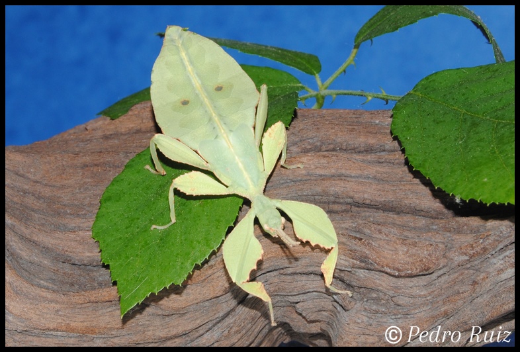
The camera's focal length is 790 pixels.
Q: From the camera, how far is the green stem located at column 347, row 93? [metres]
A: approximately 0.286 metres
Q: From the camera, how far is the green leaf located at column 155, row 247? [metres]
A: approximately 0.239 metres
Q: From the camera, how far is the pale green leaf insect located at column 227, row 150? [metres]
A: approximately 0.256 metres
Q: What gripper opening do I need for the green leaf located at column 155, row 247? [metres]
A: approximately 0.045 metres
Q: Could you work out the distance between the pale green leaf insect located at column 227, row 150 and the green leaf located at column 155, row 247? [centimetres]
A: approximately 4.0 centimetres
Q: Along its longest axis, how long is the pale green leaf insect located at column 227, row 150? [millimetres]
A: approximately 101 millimetres
